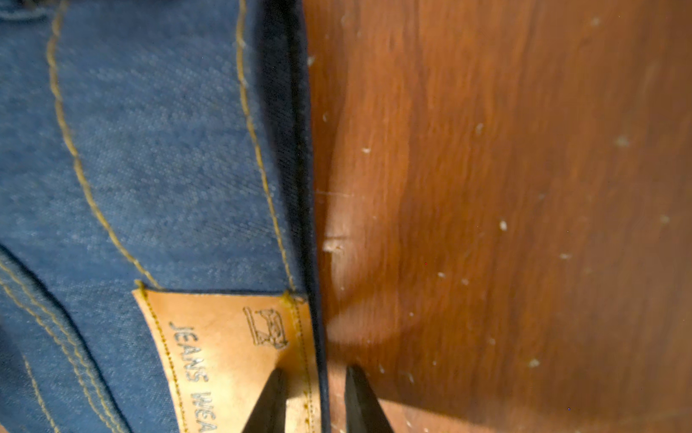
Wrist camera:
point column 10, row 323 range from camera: 10.0 centimeters
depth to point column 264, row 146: 6.5 centimeters
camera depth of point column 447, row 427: 8.9 centimeters
